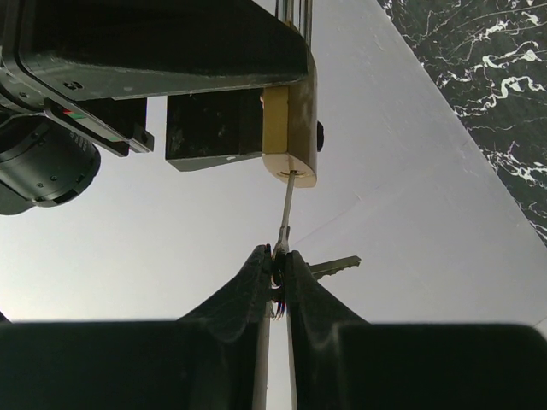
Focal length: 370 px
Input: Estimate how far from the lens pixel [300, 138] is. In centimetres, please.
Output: 12.2 centimetres
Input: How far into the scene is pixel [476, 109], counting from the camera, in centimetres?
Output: 58.3 centimetres
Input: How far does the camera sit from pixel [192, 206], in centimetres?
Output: 71.1 centimetres
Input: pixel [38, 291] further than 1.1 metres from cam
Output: no
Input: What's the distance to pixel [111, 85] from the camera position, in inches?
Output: 4.6 inches
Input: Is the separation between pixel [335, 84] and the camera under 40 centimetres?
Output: no
